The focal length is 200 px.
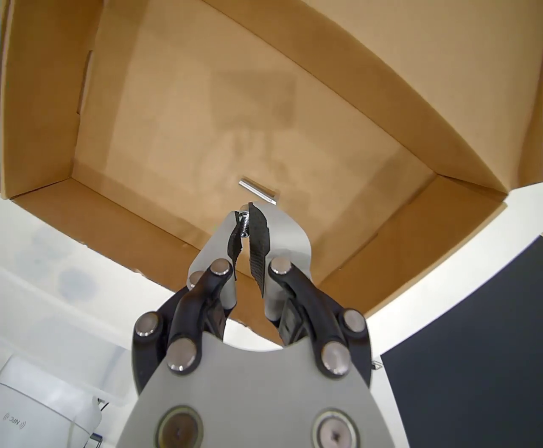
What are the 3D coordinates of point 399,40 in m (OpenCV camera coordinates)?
(0.067, -0.085, 0.089)

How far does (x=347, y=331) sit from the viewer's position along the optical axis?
0.067m

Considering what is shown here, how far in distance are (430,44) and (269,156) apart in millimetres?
124

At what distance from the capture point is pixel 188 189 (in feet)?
0.670

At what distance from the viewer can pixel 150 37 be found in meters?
0.149

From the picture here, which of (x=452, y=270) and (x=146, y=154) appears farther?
(x=452, y=270)

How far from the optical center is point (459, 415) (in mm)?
516

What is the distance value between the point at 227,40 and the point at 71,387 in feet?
1.913

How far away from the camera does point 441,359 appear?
654 mm

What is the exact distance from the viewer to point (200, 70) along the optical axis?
0.511ft

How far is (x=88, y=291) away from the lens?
30.6 centimetres

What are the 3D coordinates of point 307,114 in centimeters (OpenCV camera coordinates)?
(3.7, -8.3, 16.1)

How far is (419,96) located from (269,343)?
0.345 m

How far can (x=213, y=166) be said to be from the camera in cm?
19.0

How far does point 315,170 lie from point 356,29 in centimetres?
10.4

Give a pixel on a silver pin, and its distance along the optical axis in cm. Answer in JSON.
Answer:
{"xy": [257, 192], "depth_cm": 19.2}

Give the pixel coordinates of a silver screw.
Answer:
[242, 226]

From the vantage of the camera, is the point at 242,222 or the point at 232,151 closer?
the point at 242,222

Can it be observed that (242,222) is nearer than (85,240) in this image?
Yes
